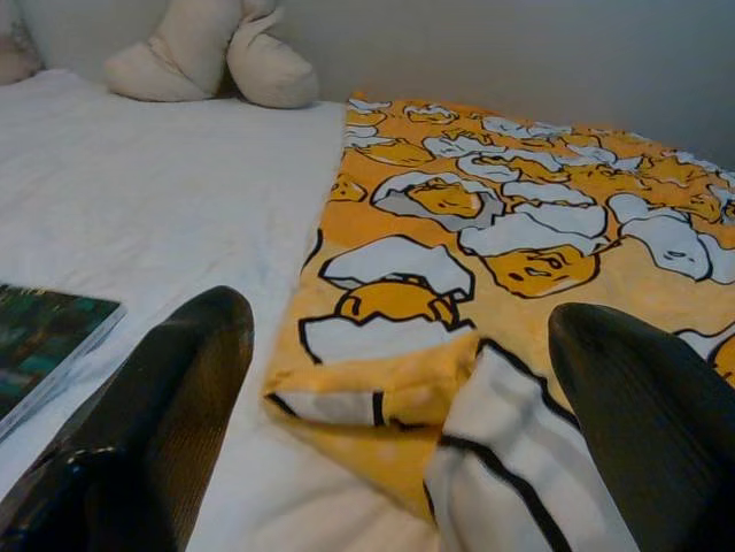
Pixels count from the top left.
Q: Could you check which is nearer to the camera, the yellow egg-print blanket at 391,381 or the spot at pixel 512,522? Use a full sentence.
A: Of the yellow egg-print blanket at 391,381 and the spot at pixel 512,522, the one in front from the camera's view is the spot at pixel 512,522.
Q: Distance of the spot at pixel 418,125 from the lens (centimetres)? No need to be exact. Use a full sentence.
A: The spot at pixel 418,125 has a depth from the camera of 100cm.
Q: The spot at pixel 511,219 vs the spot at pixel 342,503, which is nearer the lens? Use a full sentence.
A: Weighing the spot at pixel 511,219 against the spot at pixel 342,503 for camera distance, the nearer is the spot at pixel 342,503.
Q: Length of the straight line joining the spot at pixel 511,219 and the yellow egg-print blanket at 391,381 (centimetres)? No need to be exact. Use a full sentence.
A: The yellow egg-print blanket at 391,381 lies at a distance from the spot at pixel 511,219 of about 41cm.
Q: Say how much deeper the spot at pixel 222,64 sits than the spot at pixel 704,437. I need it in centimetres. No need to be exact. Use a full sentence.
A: The extra depth of the spot at pixel 222,64 over the spot at pixel 704,437 is 101cm.
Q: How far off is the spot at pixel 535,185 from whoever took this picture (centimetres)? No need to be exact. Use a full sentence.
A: Looking through the camera, the spot at pixel 535,185 is about 74cm away.
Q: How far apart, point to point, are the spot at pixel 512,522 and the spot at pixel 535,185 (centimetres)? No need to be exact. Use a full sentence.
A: The 3D distance between the spot at pixel 512,522 and the spot at pixel 535,185 comes to 66cm.
